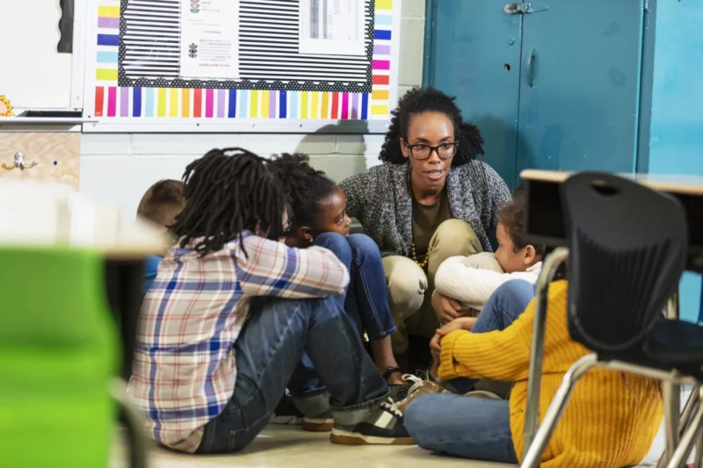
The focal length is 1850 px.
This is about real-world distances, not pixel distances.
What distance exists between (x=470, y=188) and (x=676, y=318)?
2.33 m

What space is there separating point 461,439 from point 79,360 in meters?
2.96

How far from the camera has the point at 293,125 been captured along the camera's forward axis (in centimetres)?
707

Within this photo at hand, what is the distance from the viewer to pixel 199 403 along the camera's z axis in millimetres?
4529

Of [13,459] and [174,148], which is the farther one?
[174,148]

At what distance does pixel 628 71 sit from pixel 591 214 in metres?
2.45

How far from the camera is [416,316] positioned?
6.16 m

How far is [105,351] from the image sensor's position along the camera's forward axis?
1823 mm

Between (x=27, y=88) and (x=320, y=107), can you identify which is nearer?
(x=27, y=88)

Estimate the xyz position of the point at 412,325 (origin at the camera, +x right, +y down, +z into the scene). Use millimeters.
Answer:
(204, 306, 6202)

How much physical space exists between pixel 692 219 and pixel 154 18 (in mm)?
2990

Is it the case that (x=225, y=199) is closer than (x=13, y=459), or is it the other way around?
(x=13, y=459)

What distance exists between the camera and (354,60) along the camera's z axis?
23.9 ft

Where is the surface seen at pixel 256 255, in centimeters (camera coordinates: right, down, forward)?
(-23, 5, 452)

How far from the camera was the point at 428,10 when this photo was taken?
24.9 feet

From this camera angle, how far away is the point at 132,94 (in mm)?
6529

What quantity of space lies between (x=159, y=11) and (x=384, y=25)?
119cm

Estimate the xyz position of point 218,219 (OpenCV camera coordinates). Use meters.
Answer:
(-0.33, -0.04, 4.60)

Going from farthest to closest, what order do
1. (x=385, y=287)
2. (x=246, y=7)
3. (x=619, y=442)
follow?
(x=246, y=7) → (x=385, y=287) → (x=619, y=442)

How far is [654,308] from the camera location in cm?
343

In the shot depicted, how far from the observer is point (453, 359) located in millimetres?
4601

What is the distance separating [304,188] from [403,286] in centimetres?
46

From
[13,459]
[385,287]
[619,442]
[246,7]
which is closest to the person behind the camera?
[13,459]
